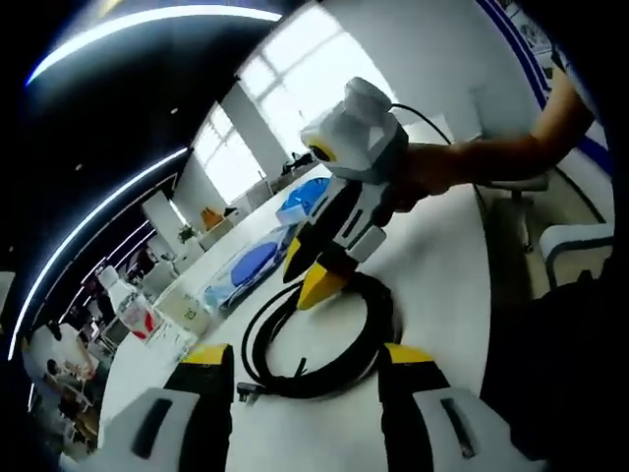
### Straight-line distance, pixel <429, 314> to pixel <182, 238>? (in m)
Approximately 4.14 m.

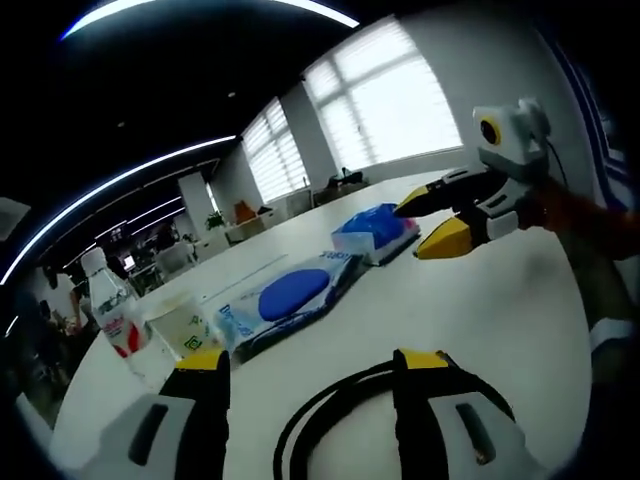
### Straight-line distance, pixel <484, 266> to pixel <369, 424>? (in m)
Approximately 0.22 m.

